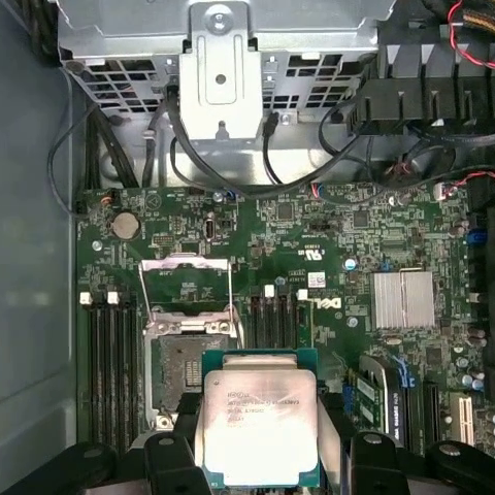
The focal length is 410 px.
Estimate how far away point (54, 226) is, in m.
0.287
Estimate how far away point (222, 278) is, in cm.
31.4
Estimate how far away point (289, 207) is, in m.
0.317
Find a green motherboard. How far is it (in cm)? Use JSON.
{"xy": [345, 281], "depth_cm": 31.3}
